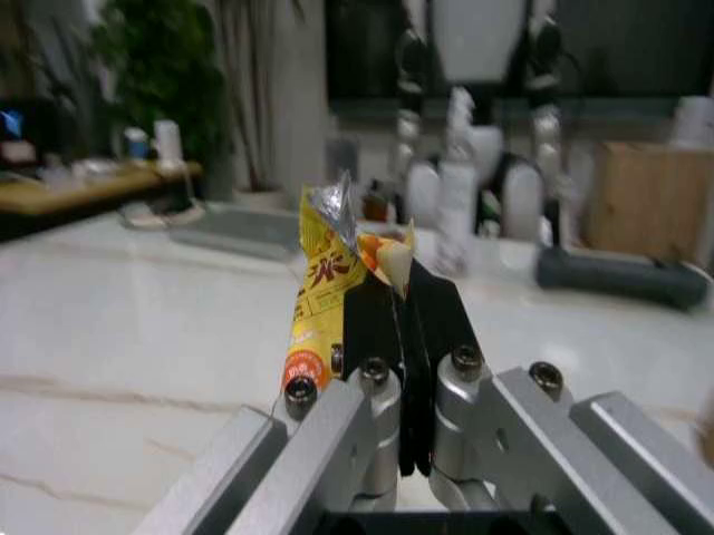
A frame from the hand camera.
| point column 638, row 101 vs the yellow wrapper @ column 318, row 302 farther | Point column 638, row 101 |
